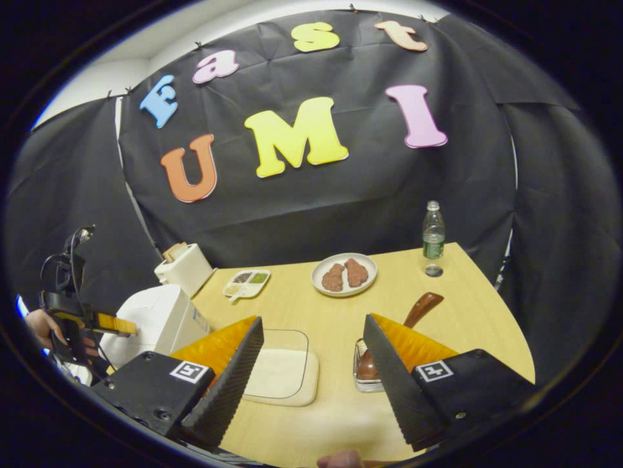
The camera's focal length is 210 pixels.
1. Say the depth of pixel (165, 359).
2.5 in from the camera.
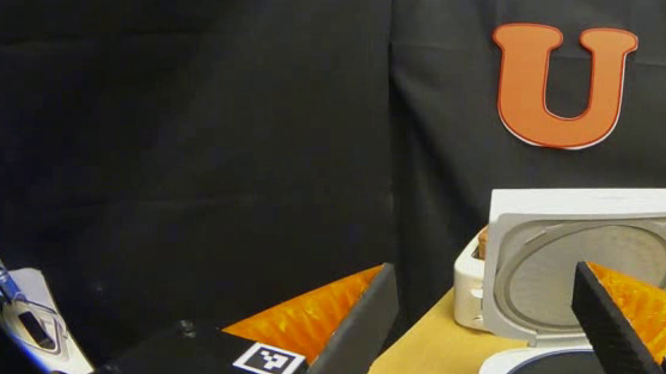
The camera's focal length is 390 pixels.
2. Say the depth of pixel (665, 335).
2.8 in from the camera.
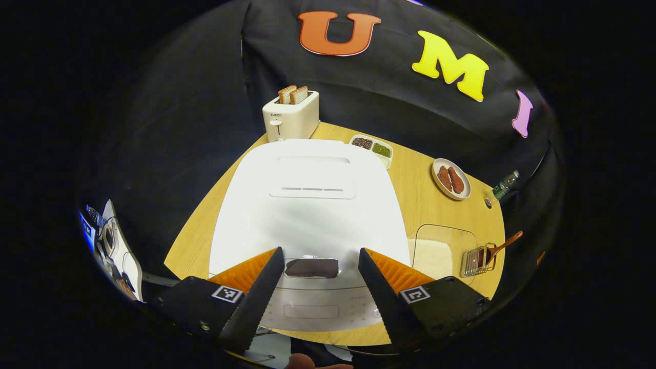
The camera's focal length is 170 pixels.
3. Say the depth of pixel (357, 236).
6.3 in from the camera.
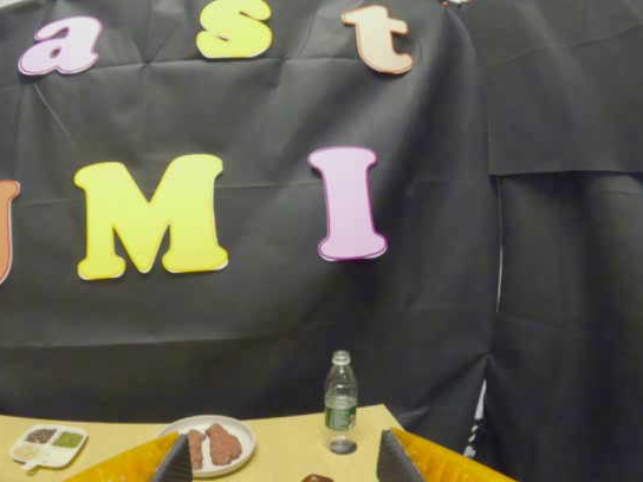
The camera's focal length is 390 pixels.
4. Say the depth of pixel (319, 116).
36.9 in from the camera.
